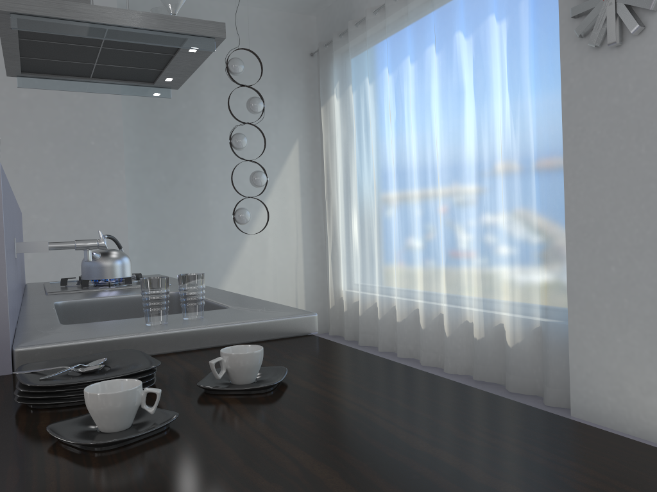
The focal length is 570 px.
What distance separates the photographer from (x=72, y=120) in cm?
435

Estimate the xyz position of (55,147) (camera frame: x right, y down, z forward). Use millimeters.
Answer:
(-2065, -750, 4304)

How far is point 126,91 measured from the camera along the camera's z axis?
3303mm

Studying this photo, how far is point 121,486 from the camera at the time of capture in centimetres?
63

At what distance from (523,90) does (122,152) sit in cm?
303

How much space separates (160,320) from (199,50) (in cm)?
177

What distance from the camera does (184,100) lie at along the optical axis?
18.4 feet

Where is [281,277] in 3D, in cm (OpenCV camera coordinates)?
(-50, 34, 608)

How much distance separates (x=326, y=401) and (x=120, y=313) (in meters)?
1.57

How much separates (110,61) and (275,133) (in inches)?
126

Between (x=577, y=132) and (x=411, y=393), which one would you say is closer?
(x=411, y=393)

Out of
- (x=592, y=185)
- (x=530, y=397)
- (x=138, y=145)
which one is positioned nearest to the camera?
(x=592, y=185)

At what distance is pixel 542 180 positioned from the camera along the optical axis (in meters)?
3.47

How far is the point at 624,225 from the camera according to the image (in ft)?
9.67

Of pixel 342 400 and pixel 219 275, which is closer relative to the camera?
pixel 342 400

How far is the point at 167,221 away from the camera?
554 centimetres

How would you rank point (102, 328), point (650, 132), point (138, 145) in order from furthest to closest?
1. point (138, 145)
2. point (650, 132)
3. point (102, 328)

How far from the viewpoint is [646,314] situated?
2.86 metres

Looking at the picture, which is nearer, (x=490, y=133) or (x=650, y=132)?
(x=650, y=132)

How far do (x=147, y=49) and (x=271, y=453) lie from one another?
2.49m

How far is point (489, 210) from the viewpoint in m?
3.94

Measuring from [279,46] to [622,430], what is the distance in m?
4.83

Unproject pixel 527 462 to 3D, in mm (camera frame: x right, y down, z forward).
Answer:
(228, 248, 652)
